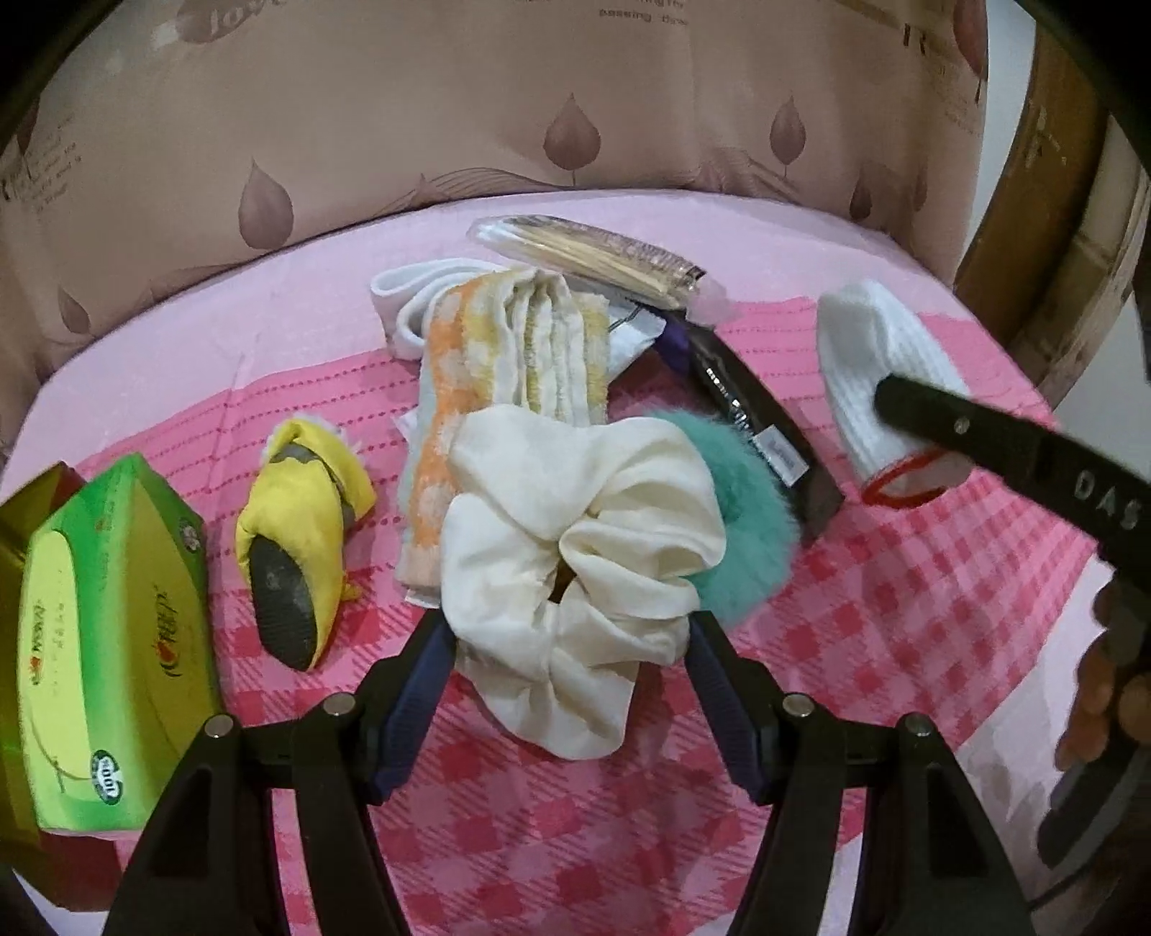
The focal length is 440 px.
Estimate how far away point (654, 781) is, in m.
0.117
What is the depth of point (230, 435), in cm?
18.6
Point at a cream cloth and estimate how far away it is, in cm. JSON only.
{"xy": [621, 498], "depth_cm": 11.0}
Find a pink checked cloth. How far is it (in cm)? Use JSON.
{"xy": [929, 609], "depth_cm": 14.8}
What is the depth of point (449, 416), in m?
0.150
